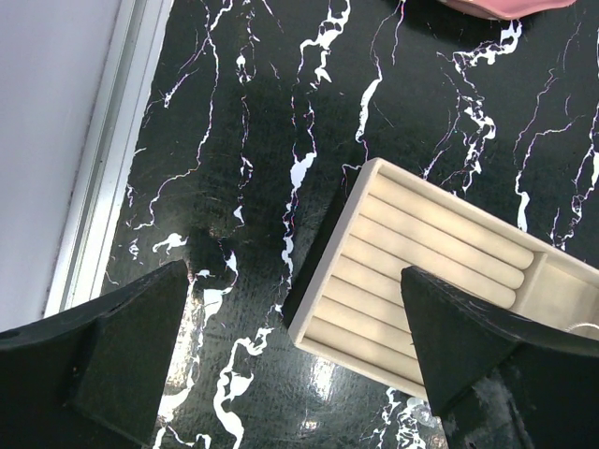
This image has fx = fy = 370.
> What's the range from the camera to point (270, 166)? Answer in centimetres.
Around 25.4 cm.
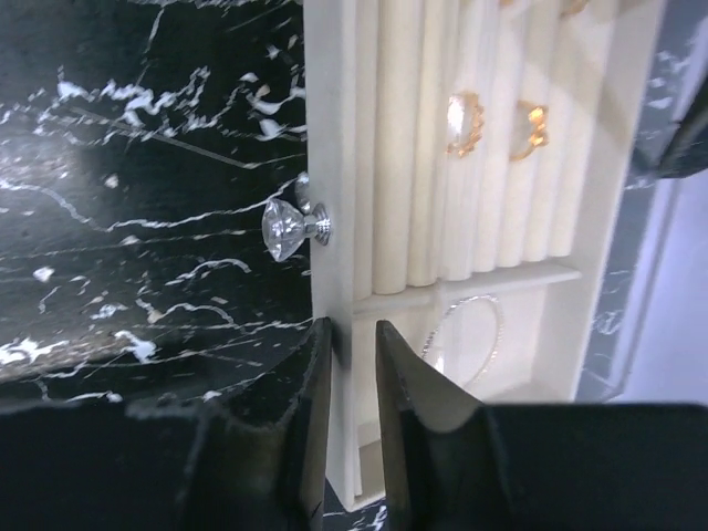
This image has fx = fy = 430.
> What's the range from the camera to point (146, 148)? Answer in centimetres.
Around 18.6 cm.
